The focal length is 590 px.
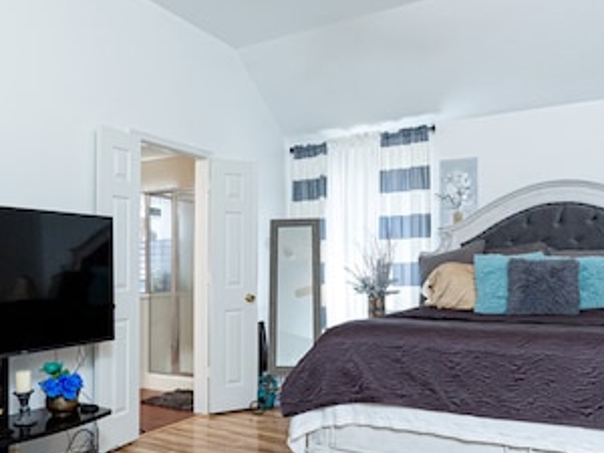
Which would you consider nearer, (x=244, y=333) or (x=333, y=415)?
(x=333, y=415)

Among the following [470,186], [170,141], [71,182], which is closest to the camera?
[71,182]

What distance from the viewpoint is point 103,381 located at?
11.8 ft

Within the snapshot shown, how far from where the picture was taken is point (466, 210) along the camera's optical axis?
510 centimetres

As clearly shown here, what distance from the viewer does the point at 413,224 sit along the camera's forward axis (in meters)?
5.27

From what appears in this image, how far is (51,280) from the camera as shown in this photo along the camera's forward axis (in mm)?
2961

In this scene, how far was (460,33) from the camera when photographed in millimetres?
4496

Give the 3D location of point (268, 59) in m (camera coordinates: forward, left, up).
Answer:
(5.16, 0.31, 1.41)

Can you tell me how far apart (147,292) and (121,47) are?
8.40 ft

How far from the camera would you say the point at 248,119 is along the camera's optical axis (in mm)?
5360

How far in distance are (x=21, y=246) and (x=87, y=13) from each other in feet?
5.56

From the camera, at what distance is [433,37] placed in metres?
4.57

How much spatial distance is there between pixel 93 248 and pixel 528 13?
3.24m

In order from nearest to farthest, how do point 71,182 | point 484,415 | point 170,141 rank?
point 484,415 < point 71,182 < point 170,141

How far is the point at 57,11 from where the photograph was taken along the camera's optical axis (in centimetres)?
349

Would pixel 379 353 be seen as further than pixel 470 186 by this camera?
No

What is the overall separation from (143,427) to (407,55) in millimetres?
3458

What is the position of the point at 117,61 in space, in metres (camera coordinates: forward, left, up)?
(3.91, 1.24, 1.09)

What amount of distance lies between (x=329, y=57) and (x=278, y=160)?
1258 millimetres

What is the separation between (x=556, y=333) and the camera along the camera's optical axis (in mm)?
2886

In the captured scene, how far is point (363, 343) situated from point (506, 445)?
2.58ft

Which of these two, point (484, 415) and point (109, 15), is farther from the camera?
point (109, 15)

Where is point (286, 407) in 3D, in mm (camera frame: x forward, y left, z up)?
(3097, 91, -966)
